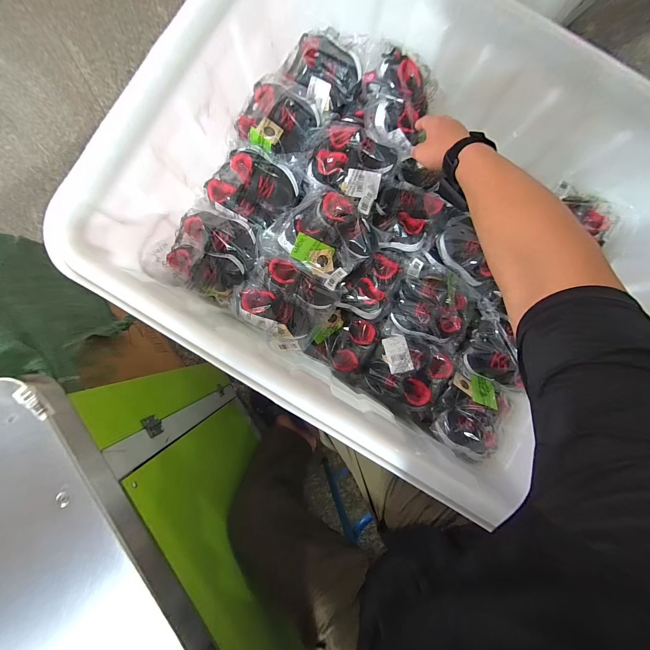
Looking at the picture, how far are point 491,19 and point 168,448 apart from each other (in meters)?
0.96

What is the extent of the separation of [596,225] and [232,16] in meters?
0.79

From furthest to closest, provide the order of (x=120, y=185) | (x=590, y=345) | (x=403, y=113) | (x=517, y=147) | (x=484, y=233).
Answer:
1. (x=517, y=147)
2. (x=403, y=113)
3. (x=120, y=185)
4. (x=484, y=233)
5. (x=590, y=345)

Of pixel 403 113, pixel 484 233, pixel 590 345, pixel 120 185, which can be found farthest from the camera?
pixel 403 113

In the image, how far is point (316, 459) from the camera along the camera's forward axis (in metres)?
1.07

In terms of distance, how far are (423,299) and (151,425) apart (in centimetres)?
60.6

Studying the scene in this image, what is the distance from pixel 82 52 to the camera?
43.05 inches

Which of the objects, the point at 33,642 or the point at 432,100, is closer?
the point at 33,642

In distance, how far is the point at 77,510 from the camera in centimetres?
34.5

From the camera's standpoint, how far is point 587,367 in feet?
0.61

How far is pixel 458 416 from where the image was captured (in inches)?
23.44

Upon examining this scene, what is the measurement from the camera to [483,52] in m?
0.50

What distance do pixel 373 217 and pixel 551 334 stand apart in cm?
49.1

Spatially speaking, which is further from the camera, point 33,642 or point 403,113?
point 403,113

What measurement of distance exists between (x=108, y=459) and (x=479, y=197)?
0.61 m

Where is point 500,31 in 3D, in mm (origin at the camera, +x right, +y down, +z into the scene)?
(298, -498, 465)

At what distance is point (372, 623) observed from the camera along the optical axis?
1.311 feet

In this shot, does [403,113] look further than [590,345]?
Yes

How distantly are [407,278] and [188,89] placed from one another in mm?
535

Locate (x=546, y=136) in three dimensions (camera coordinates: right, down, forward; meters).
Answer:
(0.442, -0.375, 0.548)

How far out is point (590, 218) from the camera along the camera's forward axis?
57.7cm

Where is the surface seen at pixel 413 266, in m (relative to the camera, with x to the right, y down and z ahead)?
(0.201, -0.133, 0.626)

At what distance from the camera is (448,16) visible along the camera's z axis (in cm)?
48.0
